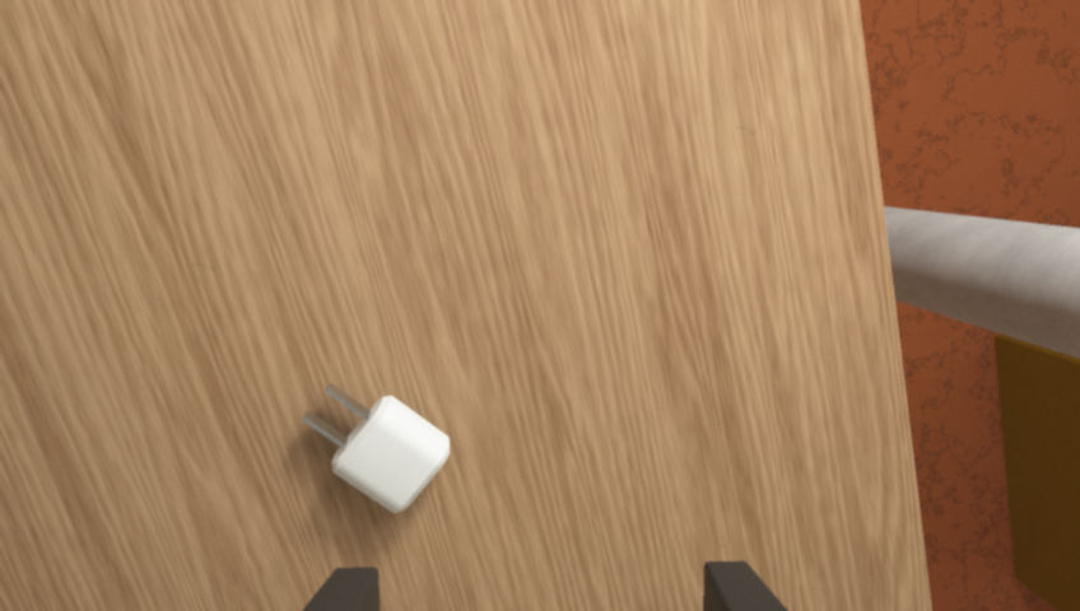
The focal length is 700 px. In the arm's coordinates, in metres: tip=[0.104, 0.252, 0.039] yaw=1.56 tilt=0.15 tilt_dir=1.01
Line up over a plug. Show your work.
Plug: at (385, 449)
Going straight down, the gripper lands at: (496, 391)
Gap right in the picture ≈ -0.039 m
Gap up in the picture ≈ -0.012 m
Picture right, in the arm's axes = (cos(yaw), sin(yaw)) = (cos(1.56), sin(1.56)) = (0.011, 1.000)
Picture up, in the arm's axes = (-sin(yaw), cos(yaw)) = (-1.000, 0.011)
Move = gap right * picture right + gap up * picture up = -0.039 * (0.011, 1.000) + (-0.012) * (-1.000, 0.011) = (0.012, -0.039) m
Target = tip + move = (0.104, 0.252) + (0.012, -0.039) = (0.116, 0.213) m
Distance to move = sqrt(0.012^2 + (-0.039)^2) = 0.041 m
Lined up before the move (within 0.02 m)? 0.041 >= 0.02, so no
